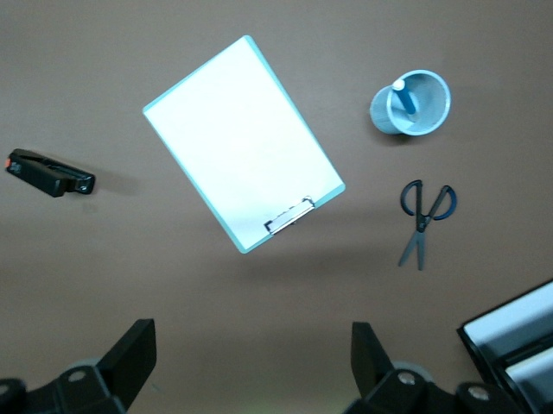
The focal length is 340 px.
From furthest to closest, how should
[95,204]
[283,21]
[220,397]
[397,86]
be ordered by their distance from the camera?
[220,397] → [95,204] → [283,21] → [397,86]

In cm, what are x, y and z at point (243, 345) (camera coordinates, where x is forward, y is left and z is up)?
(64.1, 6.8, -26.4)

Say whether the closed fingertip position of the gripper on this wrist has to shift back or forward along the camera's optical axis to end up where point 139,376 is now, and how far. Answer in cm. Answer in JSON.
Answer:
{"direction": "back", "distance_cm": 3.1}

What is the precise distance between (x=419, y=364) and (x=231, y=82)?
0.627 m

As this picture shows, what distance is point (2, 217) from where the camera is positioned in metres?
0.608

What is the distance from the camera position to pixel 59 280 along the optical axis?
0.626m

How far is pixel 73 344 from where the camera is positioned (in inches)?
25.44

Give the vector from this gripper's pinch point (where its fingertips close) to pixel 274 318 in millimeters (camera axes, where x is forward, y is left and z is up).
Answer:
(467, -3, -149)

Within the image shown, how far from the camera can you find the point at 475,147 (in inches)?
22.51

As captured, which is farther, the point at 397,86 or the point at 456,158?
the point at 456,158

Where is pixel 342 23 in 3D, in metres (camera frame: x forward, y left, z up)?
(0.545, -0.105, 0.304)

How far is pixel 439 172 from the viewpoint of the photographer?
58.0cm

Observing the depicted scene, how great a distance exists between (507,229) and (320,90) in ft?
1.367

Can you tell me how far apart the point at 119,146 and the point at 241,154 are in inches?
8.46

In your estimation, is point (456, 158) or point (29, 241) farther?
point (29, 241)

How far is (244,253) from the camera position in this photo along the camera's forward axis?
2.001 feet

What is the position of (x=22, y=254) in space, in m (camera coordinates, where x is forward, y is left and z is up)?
(0.619, 0.478, -0.087)

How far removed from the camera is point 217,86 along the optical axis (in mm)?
563

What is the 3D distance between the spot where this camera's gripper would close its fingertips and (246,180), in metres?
0.440

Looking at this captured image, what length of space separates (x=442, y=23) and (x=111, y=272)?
0.723m

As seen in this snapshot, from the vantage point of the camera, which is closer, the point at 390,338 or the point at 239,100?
the point at 239,100

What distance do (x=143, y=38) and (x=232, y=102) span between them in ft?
0.594

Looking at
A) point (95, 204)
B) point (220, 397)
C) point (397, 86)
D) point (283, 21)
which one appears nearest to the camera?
point (397, 86)

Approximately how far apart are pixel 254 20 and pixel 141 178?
332 millimetres

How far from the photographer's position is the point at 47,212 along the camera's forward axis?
0.605m

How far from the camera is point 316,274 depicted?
61.5 cm

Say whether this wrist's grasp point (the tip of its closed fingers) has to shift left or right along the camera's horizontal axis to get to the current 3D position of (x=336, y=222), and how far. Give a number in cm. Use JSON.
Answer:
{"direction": "right", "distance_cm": 11.4}
